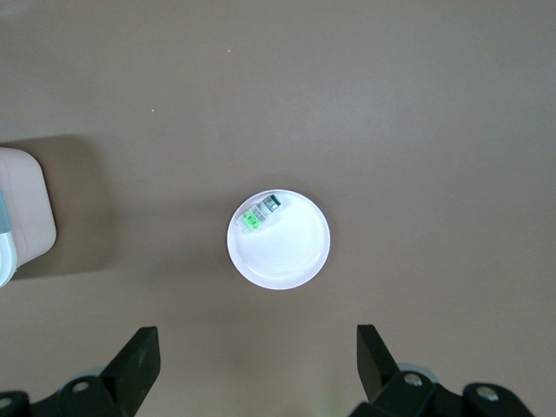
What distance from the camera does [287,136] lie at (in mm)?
589

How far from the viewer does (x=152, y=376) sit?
0.14 m

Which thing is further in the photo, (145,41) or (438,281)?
(438,281)

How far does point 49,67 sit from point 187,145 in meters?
0.27

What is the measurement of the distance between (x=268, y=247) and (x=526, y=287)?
488 millimetres

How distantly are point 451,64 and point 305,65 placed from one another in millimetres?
245

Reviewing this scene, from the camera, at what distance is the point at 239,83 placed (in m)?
0.58

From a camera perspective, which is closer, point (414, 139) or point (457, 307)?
point (414, 139)

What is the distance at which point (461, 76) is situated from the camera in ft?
1.84

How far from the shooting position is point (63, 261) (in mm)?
643

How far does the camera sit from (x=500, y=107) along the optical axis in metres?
0.57

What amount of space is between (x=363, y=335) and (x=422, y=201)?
0.52m

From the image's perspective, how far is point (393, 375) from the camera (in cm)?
11.1

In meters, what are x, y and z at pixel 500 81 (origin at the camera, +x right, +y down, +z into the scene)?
(0.373, -0.217, 0.561)

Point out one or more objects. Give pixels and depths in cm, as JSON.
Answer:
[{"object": "pink plate", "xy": [291, 253], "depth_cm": 62.1}]

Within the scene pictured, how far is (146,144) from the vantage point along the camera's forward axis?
1.967 ft

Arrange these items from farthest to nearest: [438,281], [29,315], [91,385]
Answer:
[29,315] > [438,281] > [91,385]

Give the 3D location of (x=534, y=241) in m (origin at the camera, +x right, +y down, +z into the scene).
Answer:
(0.464, 0.057, 0.606)
